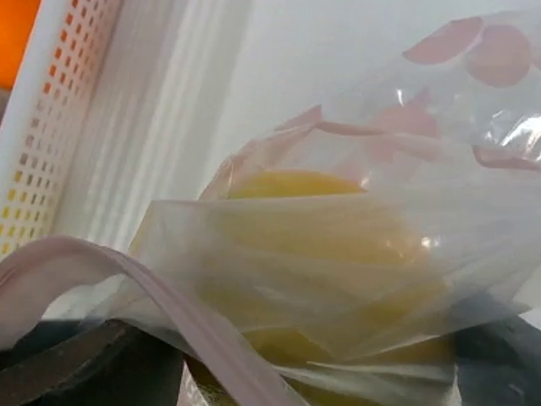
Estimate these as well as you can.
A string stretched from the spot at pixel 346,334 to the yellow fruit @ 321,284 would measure 1 cm.
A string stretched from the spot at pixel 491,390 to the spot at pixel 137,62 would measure 36 cm.
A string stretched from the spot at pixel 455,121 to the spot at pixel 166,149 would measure 19 cm.
